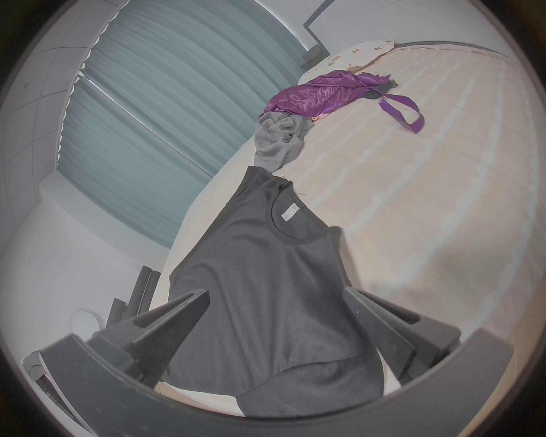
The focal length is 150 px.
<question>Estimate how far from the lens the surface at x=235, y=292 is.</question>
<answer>232 millimeters</answer>
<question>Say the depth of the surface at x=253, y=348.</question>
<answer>148 millimeters</answer>
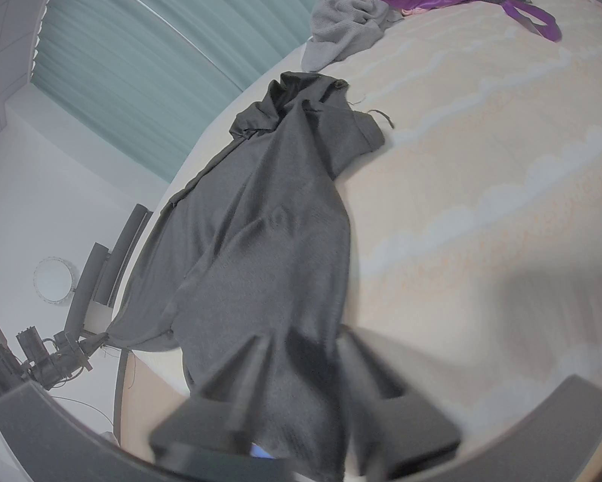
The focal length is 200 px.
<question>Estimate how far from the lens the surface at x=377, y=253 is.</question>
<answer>96 millimeters</answer>
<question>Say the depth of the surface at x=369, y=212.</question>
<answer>108 millimeters</answer>
